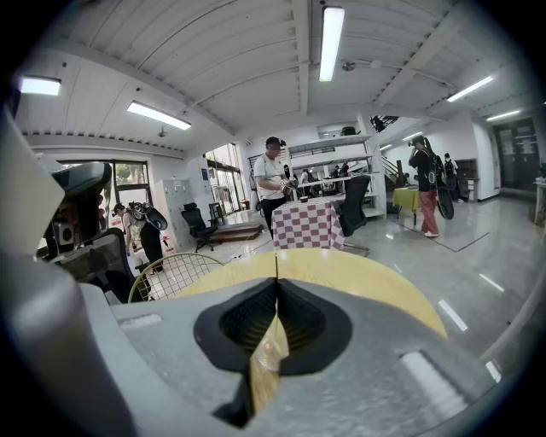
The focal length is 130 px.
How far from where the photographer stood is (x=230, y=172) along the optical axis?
5.20m

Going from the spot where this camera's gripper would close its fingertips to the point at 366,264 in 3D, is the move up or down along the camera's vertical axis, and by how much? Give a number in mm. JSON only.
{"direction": "down", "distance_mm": 83}

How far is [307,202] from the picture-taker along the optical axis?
149.2cm

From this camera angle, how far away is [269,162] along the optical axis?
5.989ft

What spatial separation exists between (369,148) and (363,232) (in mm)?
2103

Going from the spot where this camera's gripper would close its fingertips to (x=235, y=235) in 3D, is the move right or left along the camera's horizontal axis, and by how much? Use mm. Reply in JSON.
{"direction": "left", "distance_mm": 1041}

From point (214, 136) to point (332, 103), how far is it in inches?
129.72

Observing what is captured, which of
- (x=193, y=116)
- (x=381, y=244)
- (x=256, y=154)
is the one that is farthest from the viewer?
(x=256, y=154)

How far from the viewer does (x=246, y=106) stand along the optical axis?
7.436ft

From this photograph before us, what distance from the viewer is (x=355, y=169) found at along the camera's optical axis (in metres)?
2.37

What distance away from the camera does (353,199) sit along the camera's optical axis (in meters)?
1.24

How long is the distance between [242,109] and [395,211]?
14.276ft

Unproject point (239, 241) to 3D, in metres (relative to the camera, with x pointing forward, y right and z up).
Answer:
(3.140, -0.915, -0.639)

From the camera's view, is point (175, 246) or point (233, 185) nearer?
point (175, 246)

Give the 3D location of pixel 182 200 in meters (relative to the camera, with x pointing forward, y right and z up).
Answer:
(3.076, -2.568, 0.428)

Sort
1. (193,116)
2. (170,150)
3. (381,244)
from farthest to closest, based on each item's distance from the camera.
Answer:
(170,150)
(193,116)
(381,244)

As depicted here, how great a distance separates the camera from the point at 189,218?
278.0 cm

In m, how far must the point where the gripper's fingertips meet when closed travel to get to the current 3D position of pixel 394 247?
2.14

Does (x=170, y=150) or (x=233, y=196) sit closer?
(x=170, y=150)

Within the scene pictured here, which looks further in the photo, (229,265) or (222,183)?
(222,183)

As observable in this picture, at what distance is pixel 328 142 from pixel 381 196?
1.73m

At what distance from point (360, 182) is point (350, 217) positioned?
0.38 meters

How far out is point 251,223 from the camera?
3.87m

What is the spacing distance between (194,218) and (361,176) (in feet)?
11.24

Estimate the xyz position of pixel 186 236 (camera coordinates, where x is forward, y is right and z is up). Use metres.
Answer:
(3.060, -2.415, -0.572)

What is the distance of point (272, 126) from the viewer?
118.97 inches

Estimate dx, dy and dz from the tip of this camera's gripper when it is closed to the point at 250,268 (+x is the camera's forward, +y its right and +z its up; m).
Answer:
(0.319, -0.081, -0.130)
